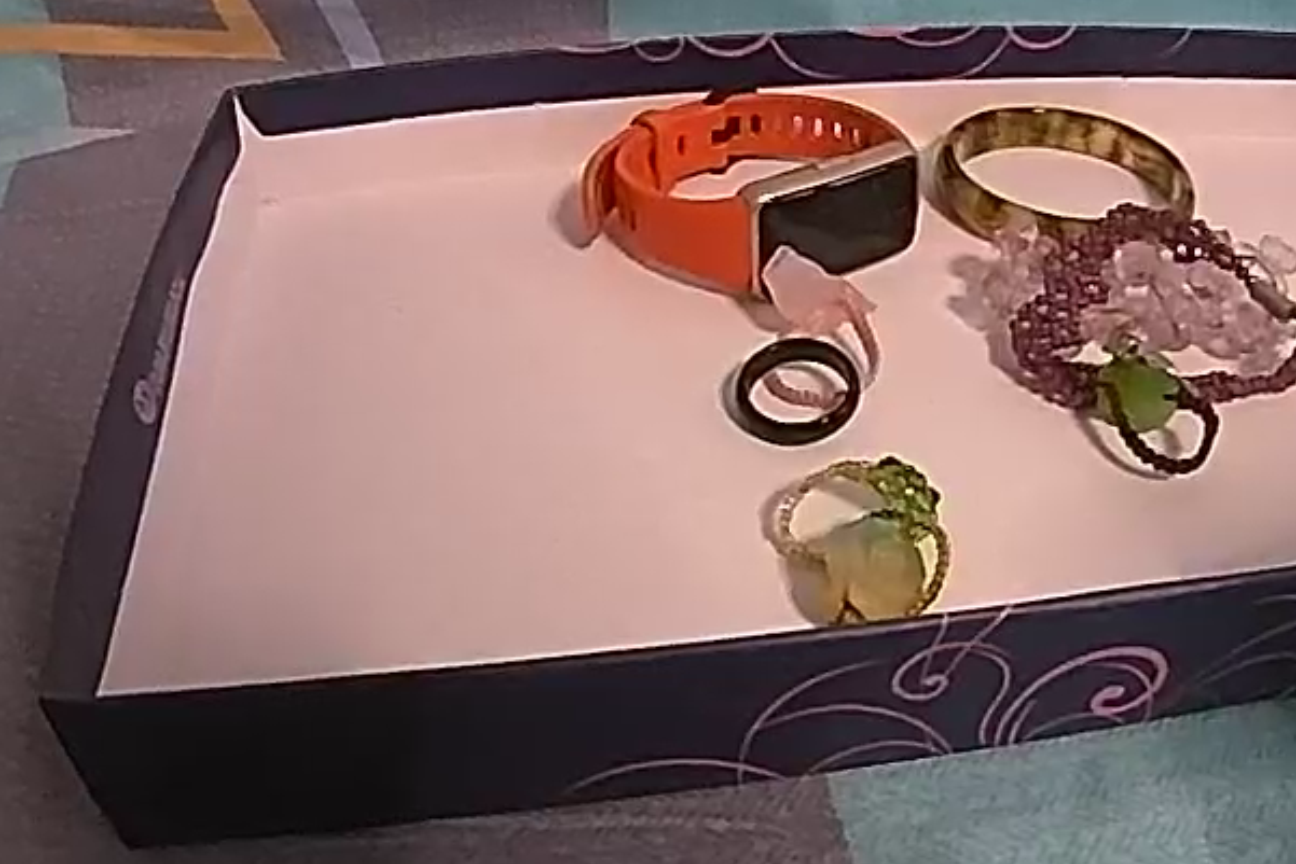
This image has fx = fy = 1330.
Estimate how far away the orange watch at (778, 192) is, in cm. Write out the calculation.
Real size ≈ 7.2 cm
Edges: (581, 192), (919, 192)
Size in pixels = 919 − 581 = 338 px
Depth = focal length × real size / size in pixels = 1330 × 7.2 / 338 = 28.3 cm
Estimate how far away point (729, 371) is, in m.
0.248
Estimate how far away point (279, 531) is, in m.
0.216
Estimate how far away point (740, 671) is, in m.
0.163
